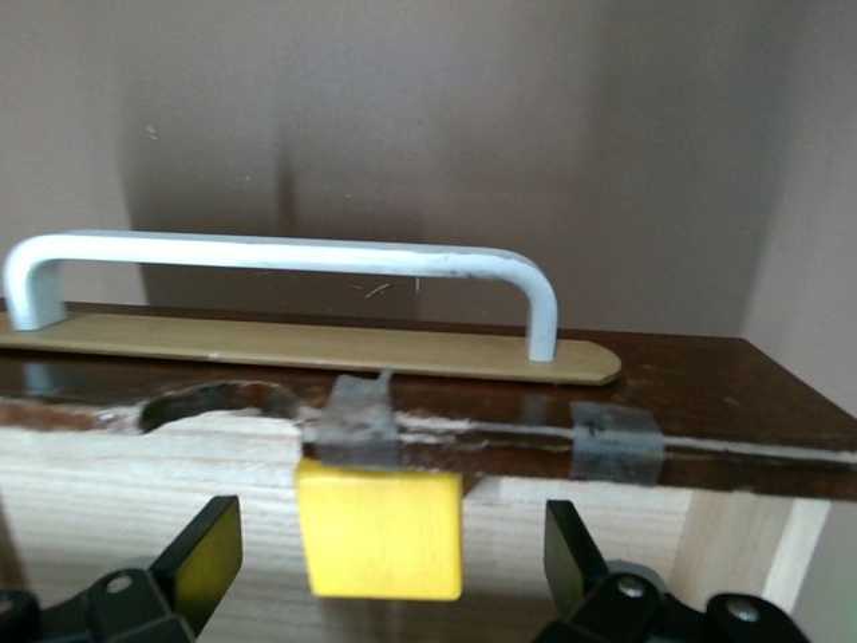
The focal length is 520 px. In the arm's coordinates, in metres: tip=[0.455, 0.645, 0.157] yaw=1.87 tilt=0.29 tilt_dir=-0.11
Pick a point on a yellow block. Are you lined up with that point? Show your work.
Yellow block: pixel (382, 529)
Spot straight below the gripper: (397, 512)
Offset right in the image ≈ -0.002 m
Offset up in the image ≈ 0.005 m, ignoring height (the point only appears below the landing spot because of the viewpoint)
Image right, in the arm's axes = (cos(yaw), sin(yaw)) = (cos(1.87), sin(1.87)) = (-0.295, 0.956)
Image up, in the arm's axes = (-sin(yaw), cos(yaw)) = (-0.956, -0.295)
Move = offset right * image right + offset up * image up = -0.002 * (-0.295, 0.956) + 0.005 * (-0.956, -0.295) = (-0.004, -0.003) m
Goal = tip + move = (0.455, 0.645) + (-0.004, -0.003) = (0.451, 0.642) m
Distance to move = sqrt((-0.004)^2 + (-0.003)^2) = 0.005 m
Lined up (within 0.02 m)? 0.005 < 0.02, so yes
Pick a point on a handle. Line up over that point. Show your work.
Handle: pixel (31, 275)
Spot straight below the gripper: (397, 512)
Offset right in the image ≈ -0.109 m
Offset up in the image ≈ 0.073 m
Image right, in the arm's axes = (cos(yaw), sin(yaw)) = (cos(1.87), sin(1.87)) = (-0.295, 0.956)
Image up, in the arm's axes = (-sin(yaw), cos(yaw)) = (-0.956, -0.295)
Move = offset right * image right + offset up * image up = -0.109 * (-0.295, 0.956) + 0.073 * (-0.956, -0.295) = (-0.038, -0.126) m
Goal = tip + move = (0.455, 0.645) + (-0.038, -0.126) = (0.417, 0.519) m
Distance to move = sqrt((-0.038)^2 + (-0.126)^2) = 0.132 m
Lined up before moving (within 0.02 m)? 0.132 >= 0.02, so no
